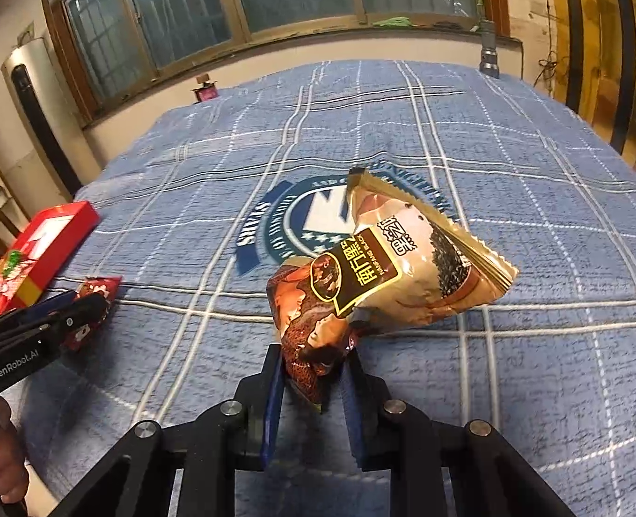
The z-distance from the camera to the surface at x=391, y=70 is 40 cm.
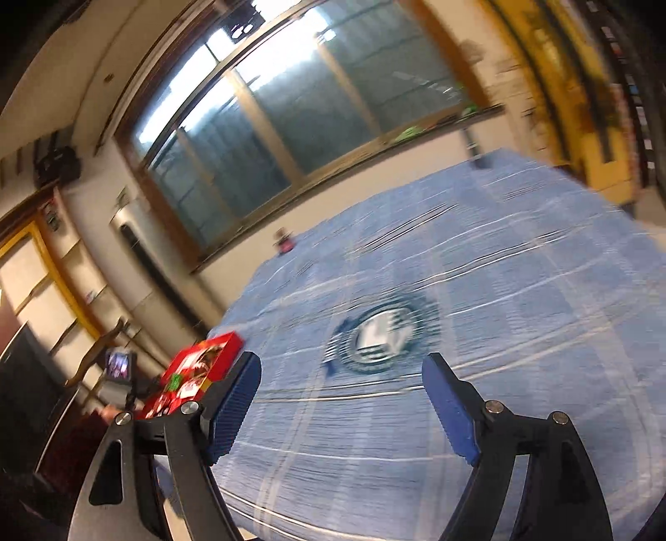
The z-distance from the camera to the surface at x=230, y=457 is 25 cm.
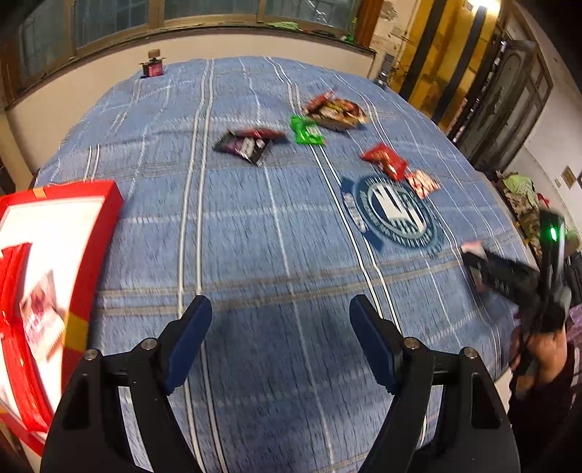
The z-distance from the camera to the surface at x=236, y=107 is 28 cm.
